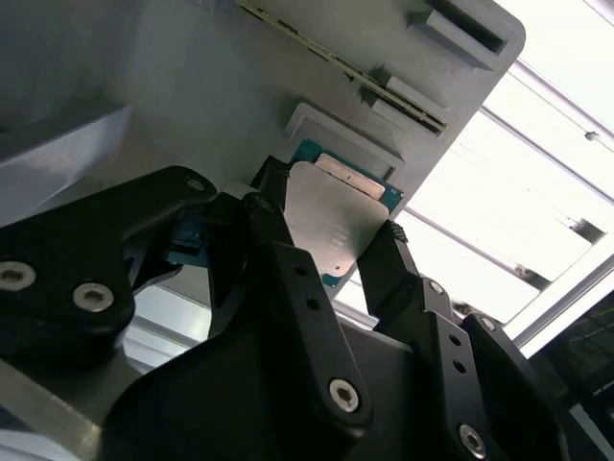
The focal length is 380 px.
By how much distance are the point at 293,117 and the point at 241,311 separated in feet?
0.338

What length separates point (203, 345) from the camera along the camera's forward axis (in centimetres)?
7.3

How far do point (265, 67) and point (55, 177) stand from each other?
0.096m

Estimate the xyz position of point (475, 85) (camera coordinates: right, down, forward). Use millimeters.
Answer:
(77, -64, 171)

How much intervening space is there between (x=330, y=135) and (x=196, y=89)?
2.58 inches

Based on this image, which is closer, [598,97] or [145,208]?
[145,208]

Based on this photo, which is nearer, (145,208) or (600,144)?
(145,208)

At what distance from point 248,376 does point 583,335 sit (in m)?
1.599

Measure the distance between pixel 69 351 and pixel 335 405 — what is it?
43 mm

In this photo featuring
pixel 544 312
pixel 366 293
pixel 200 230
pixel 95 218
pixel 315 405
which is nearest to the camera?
pixel 315 405

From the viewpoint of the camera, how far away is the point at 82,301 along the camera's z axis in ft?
0.206

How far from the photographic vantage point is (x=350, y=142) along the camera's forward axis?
0.562 ft

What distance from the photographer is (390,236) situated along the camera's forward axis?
145 millimetres

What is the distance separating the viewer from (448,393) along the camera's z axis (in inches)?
2.98

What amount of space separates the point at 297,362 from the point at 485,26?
14.1 cm

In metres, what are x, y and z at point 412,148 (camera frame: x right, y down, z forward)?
(0.052, -0.039, 0.184)

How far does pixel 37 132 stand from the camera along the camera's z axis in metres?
0.129

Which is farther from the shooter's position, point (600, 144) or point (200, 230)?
point (600, 144)

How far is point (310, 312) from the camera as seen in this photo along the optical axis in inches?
3.06

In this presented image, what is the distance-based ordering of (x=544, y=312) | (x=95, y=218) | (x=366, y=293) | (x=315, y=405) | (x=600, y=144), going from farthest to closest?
1. (x=544, y=312)
2. (x=600, y=144)
3. (x=366, y=293)
4. (x=95, y=218)
5. (x=315, y=405)

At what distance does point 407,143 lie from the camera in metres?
0.183

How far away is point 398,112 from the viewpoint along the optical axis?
0.155 metres

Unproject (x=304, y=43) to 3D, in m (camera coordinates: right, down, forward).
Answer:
(0.000, -0.076, 0.157)
